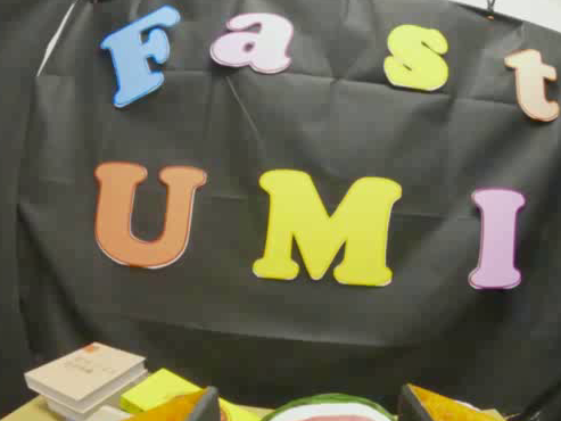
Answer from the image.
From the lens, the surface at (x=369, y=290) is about 34 in away.
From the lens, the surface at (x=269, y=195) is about 36 in away.
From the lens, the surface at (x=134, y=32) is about 39 in away.
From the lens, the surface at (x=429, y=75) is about 35 in away.
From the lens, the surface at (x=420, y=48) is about 35 in away.
